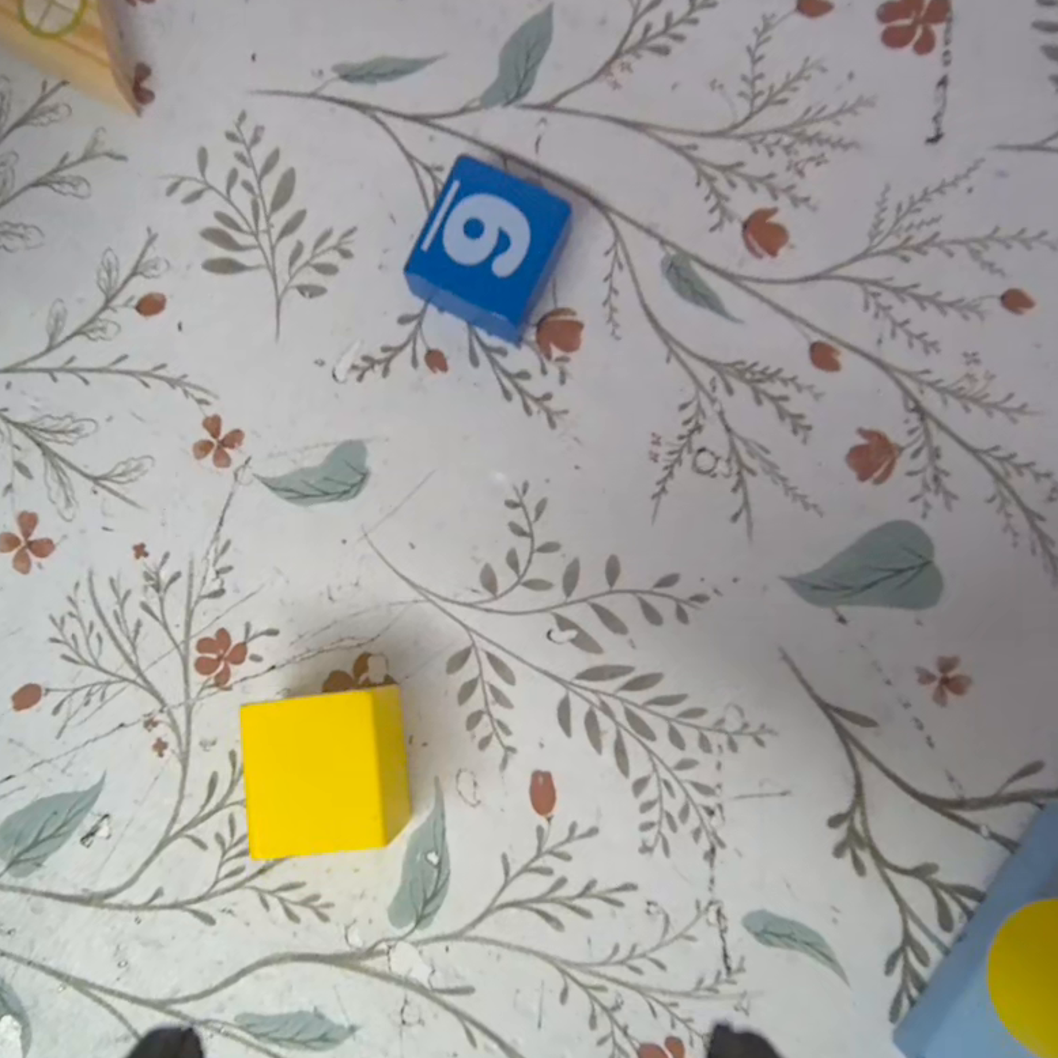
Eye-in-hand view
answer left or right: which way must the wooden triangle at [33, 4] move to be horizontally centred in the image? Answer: right
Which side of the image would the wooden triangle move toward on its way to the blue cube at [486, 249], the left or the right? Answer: right
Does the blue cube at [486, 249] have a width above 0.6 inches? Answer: Yes.
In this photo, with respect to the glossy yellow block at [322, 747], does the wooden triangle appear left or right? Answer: left
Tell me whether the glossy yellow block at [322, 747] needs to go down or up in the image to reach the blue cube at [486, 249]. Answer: up
